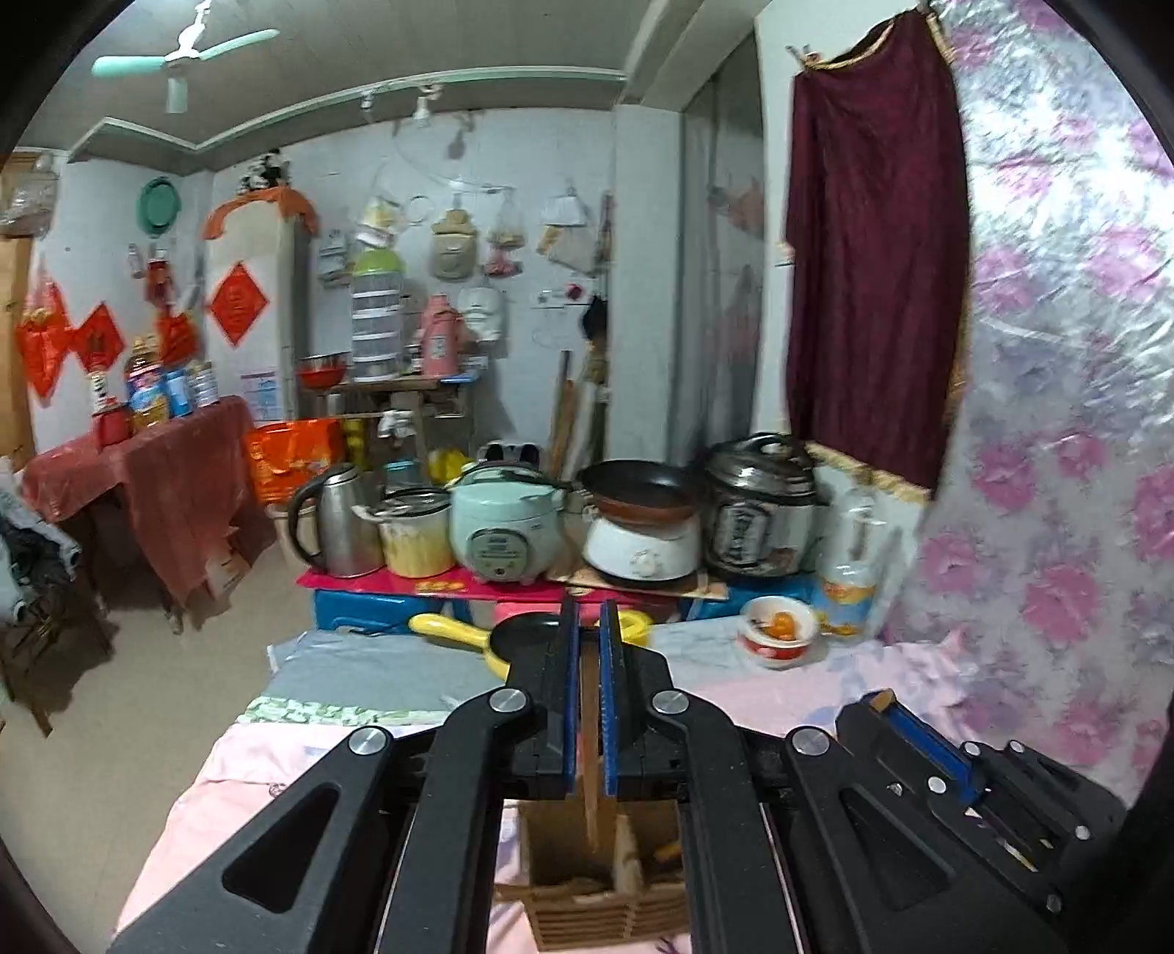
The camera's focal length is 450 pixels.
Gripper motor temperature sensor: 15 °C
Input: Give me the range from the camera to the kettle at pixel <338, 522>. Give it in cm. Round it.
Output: 82 centimeters
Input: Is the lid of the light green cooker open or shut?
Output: The lid of the light green cooker is shut.
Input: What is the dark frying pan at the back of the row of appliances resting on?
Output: A white appliance with a dial
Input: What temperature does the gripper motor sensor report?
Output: 15 °C
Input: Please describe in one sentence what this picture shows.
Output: The picture shows a black gripper in front of a cloth-covered surface in a cluttered room, with cookware and small appliances lined up behind it and many items hanging on the walls.
